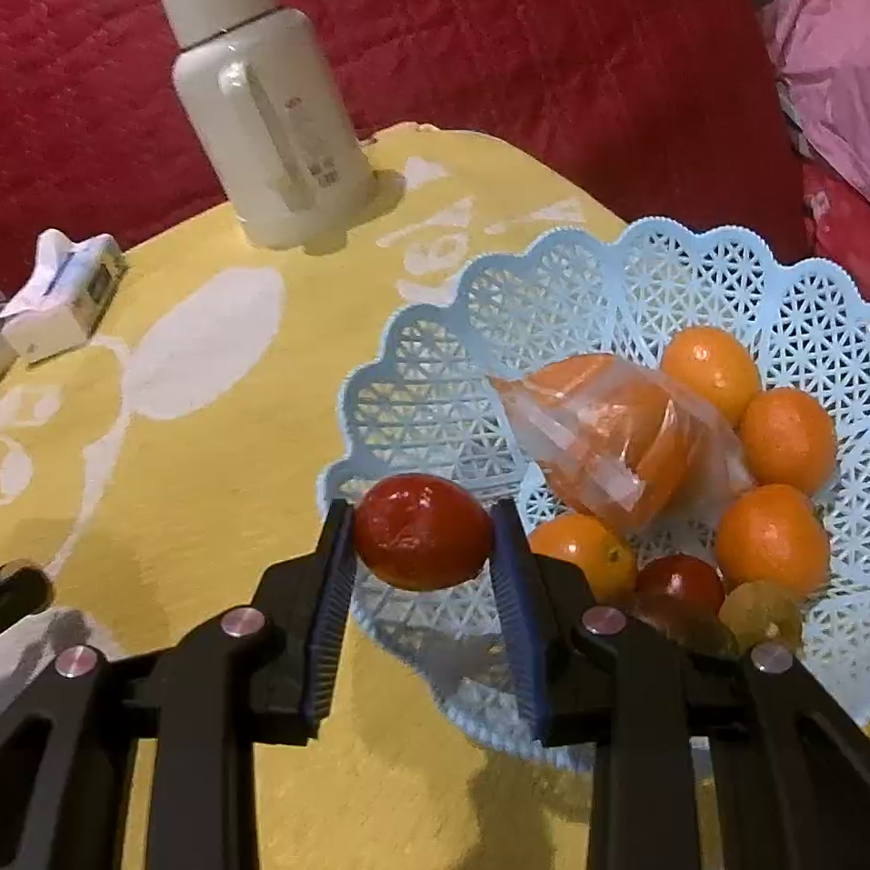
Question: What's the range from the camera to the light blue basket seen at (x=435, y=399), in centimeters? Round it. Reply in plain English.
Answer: From the lens, the light blue basket seen at (x=435, y=399) is about 21 cm away.

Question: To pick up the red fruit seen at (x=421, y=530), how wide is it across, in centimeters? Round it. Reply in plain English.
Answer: A grasp on the red fruit seen at (x=421, y=530) requires a jaw opening of about 3 cm.

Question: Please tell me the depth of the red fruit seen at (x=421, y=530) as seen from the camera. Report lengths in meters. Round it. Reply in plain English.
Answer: The z-distance from the camera to the red fruit seen at (x=421, y=530) is 0.11 m.

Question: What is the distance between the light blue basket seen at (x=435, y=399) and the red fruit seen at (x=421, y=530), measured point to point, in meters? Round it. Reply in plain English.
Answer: The vector from the light blue basket seen at (x=435, y=399) to the red fruit seen at (x=421, y=530) has a length of 0.11 m.

